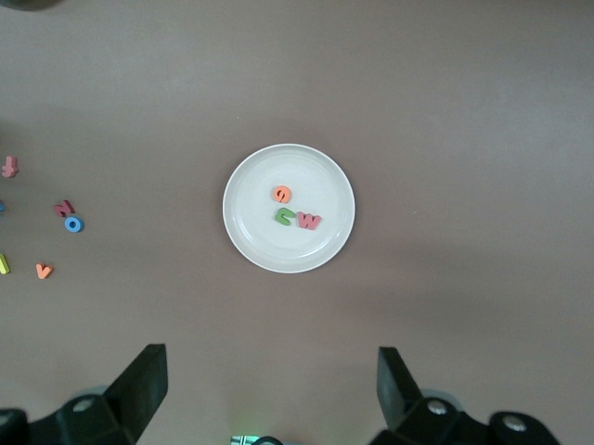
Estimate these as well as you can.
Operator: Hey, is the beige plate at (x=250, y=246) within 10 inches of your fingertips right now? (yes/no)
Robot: No
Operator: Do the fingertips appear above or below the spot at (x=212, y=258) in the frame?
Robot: Below
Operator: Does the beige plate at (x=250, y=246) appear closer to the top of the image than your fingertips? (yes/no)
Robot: Yes
